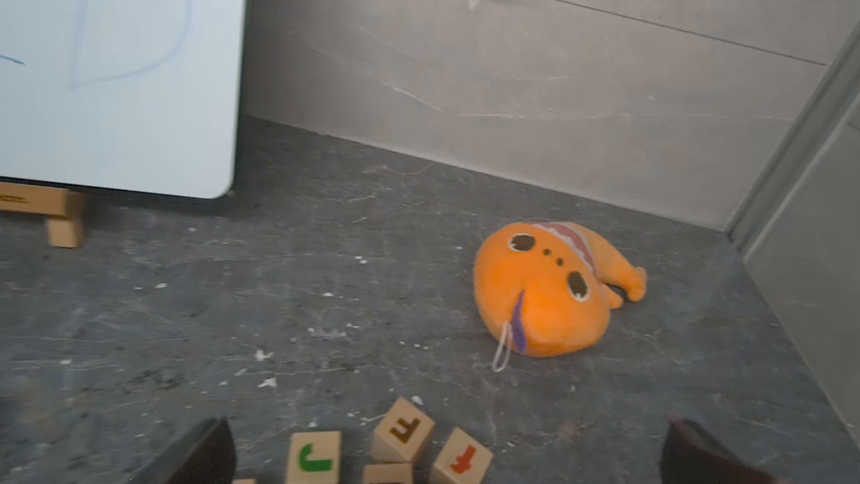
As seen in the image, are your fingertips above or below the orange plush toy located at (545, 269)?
Below.

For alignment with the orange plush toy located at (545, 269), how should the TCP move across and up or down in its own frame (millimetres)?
69mm right / 128mm down.

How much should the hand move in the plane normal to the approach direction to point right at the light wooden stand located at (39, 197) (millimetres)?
332mm left / 76mm down.

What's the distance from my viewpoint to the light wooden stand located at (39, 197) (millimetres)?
349mm.

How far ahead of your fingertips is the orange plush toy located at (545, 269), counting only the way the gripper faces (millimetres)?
230mm.

